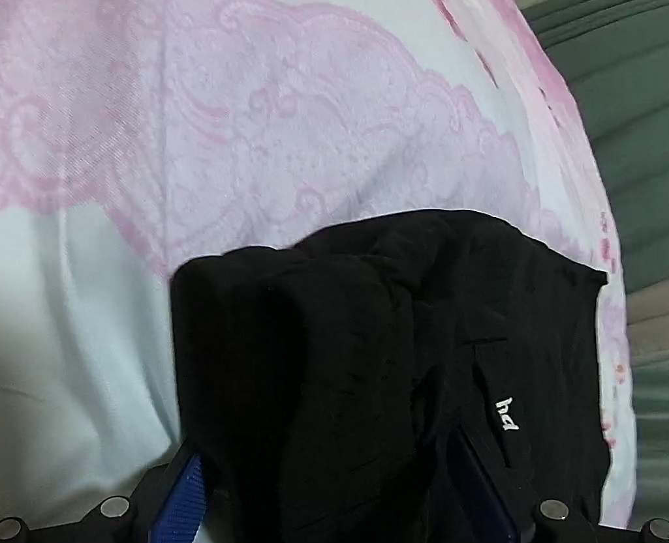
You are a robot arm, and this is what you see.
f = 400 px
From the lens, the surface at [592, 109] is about 1372 millimetres away.
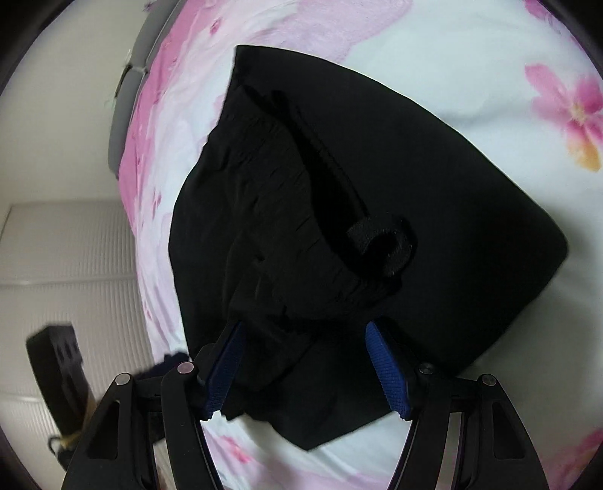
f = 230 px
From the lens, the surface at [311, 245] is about 113 millimetres away.
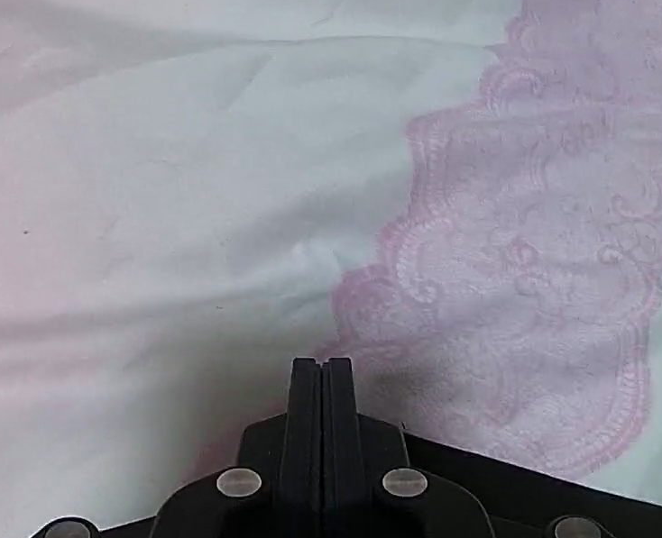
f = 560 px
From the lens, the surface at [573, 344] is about 175 millimetres away.
